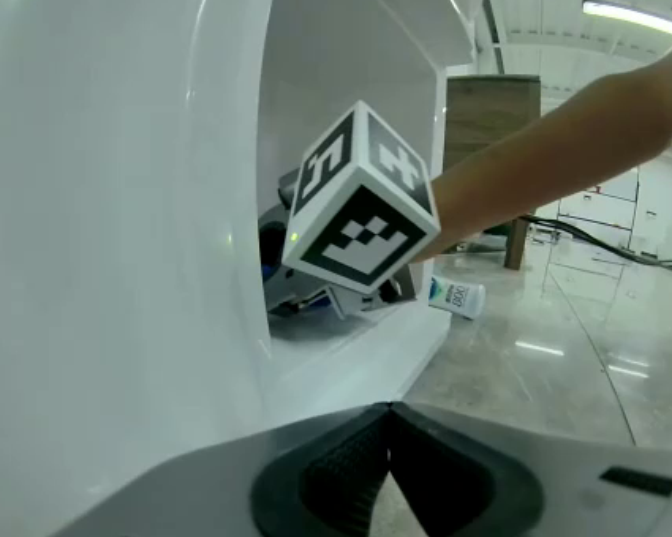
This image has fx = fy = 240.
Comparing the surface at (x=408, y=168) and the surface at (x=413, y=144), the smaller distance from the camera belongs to the surface at (x=408, y=168).
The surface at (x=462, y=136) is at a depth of 79 cm.
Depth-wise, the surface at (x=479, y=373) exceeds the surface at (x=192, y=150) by 18 cm.
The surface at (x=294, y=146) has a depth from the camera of 31 cm.
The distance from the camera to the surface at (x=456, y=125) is 79 cm.
